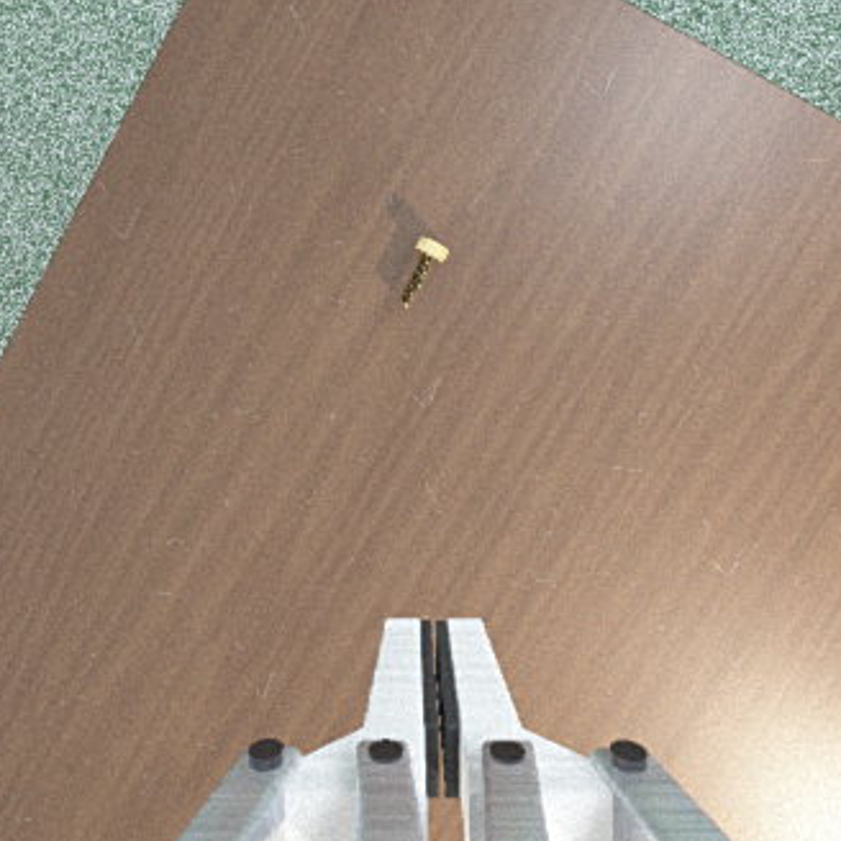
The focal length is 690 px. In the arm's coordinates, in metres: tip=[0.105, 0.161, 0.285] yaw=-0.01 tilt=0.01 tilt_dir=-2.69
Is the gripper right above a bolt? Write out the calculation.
Bolt: pixel (424, 265)
Where the gripper would land: (422, 425)
Error right in the picture: about 0.001 m
Error up in the picture: about 0.099 m
Picture right, in the arm's axes = (cos(yaw), sin(yaw)) = (cos(-0.01), sin(-0.01)) = (1.000, -0.010)
Picture up, in the arm's axes = (-sin(yaw), cos(yaw)) = (0.010, 1.000)
Move = error right * picture right + error up * picture up = 0.001 * (1.000, -0.010) + 0.099 * (0.010, 1.000) = (0.002, 0.099) m
Target = tip + move = (0.105, 0.161) + (0.002, 0.099) = (0.107, 0.260) m
Length of the move = sqrt(0.002^2 + 0.099^2) = 0.099 m
Lined up (within 0.02 m)? 0.099 >= 0.02, so no
